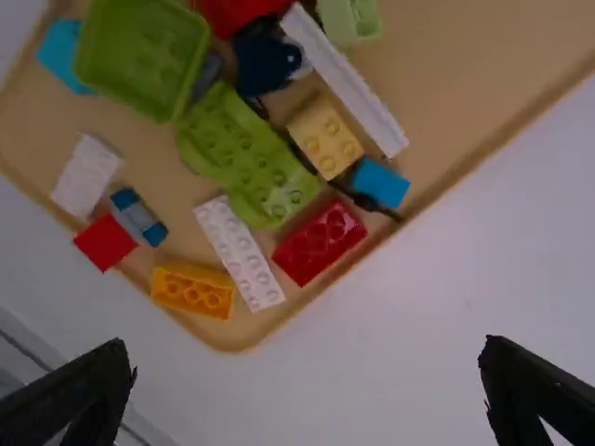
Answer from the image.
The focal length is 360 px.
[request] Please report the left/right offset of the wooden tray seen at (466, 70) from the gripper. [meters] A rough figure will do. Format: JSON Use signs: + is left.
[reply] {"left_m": -0.10}
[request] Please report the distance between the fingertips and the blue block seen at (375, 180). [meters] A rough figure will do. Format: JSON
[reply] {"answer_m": 0.15}
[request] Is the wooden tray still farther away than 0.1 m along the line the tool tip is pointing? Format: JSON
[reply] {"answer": true}
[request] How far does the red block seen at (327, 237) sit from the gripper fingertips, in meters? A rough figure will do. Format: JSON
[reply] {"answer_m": 0.16}
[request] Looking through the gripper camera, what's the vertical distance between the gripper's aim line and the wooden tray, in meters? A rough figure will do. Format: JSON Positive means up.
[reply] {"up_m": 0.06}
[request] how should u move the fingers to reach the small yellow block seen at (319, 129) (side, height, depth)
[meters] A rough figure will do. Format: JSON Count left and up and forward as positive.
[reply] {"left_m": -0.01, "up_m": 0.03, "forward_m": 0.17}
